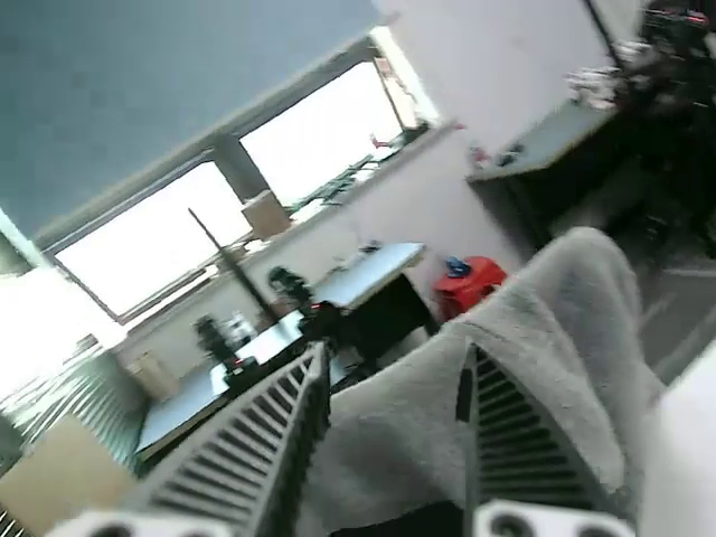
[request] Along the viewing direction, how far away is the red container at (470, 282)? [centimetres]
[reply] 218.0 cm
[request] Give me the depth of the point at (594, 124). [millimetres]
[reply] 2087 mm
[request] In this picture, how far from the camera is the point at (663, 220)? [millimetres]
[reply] 2339 mm
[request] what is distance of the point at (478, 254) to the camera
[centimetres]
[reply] 247.6 cm
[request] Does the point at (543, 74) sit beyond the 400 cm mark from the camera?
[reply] no
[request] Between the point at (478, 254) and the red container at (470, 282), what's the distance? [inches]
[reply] 13.4 in
